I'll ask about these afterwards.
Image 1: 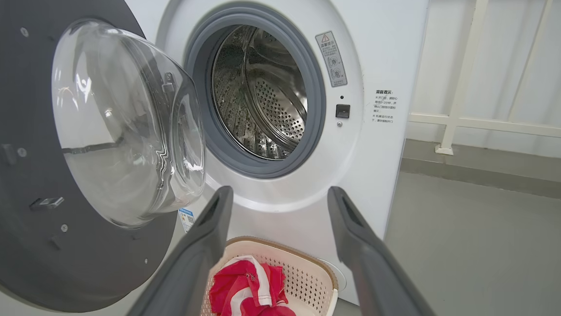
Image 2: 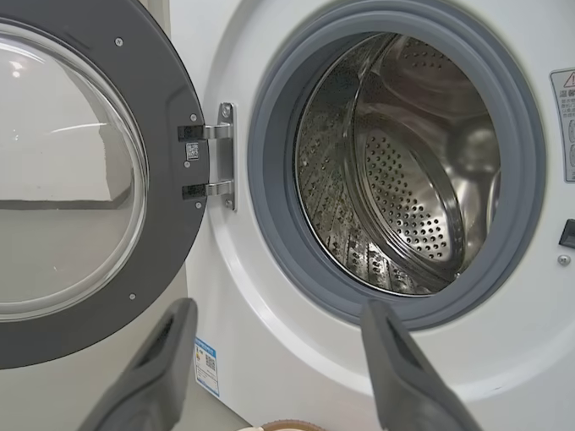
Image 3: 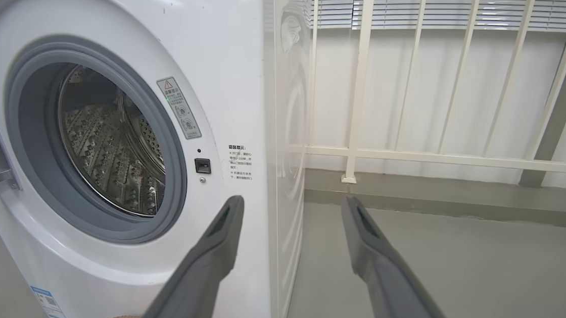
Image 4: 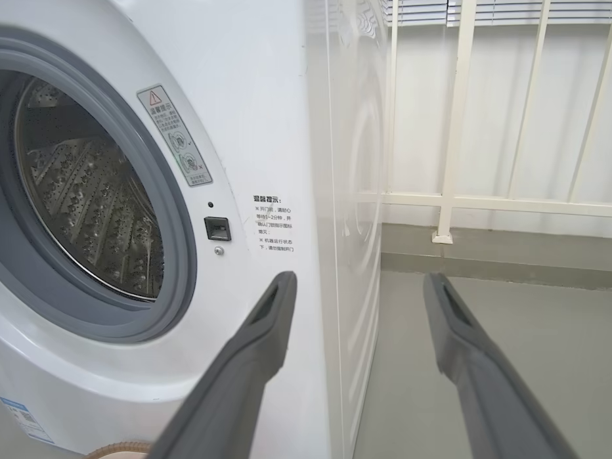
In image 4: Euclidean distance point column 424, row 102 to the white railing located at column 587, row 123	0.536 m
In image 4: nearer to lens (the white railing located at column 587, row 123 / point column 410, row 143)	the white railing located at column 587, row 123
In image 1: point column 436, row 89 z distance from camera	1.247 m
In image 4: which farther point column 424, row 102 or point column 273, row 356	point column 424, row 102
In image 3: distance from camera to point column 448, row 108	1.234 m
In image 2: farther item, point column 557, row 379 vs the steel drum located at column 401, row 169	the steel drum located at column 401, row 169
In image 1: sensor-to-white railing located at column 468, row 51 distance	1.043 m
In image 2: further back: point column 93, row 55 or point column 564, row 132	point column 93, row 55
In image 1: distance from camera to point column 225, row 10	0.447 m
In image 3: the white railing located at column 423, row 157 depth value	1.230 m
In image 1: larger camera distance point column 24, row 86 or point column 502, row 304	point column 502, row 304
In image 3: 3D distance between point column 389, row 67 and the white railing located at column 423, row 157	0.473 m
